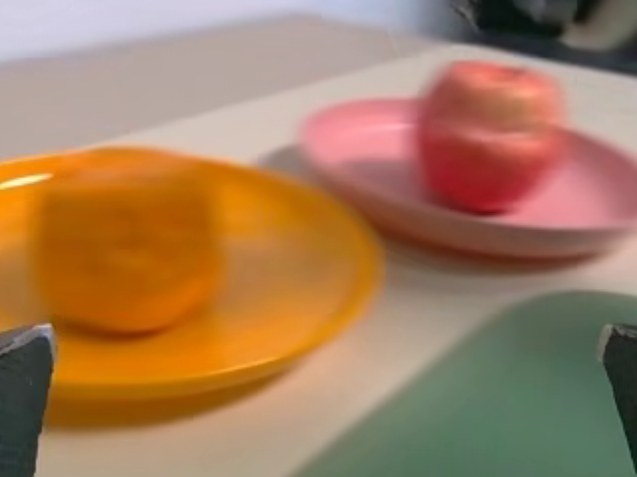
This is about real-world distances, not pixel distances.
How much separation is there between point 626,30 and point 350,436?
14.4 cm

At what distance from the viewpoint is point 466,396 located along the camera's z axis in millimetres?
267

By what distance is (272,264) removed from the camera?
1.080 feet

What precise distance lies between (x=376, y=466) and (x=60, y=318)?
0.12 m

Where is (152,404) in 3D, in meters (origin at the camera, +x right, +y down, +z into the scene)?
(-0.053, 0.053, 0.246)

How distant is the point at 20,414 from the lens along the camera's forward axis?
0.280 ft

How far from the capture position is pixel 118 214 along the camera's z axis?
0.826 feet

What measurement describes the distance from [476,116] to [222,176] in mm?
122

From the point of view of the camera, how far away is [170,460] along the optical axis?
8.78 inches

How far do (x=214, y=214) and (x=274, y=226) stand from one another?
0.277ft

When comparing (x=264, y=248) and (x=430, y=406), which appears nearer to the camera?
(x=430, y=406)

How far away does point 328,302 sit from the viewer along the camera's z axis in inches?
11.81

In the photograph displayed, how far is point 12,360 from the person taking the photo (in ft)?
0.28

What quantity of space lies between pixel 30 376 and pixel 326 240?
0.824 ft

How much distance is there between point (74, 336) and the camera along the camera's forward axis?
0.875 ft

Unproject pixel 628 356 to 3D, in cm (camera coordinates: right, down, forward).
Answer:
(3.7, 1.4, 9.7)

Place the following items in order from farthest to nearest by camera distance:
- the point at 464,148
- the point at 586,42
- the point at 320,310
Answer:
the point at 464,148
the point at 320,310
the point at 586,42

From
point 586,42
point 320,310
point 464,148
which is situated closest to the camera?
point 586,42

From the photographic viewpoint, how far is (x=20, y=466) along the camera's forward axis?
0.08 m

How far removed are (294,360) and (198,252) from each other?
0.162 ft

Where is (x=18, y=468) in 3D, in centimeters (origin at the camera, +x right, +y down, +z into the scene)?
(-3.3, 2.5, 8.4)

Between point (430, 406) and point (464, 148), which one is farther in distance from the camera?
point (464, 148)

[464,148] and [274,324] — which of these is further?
[464,148]
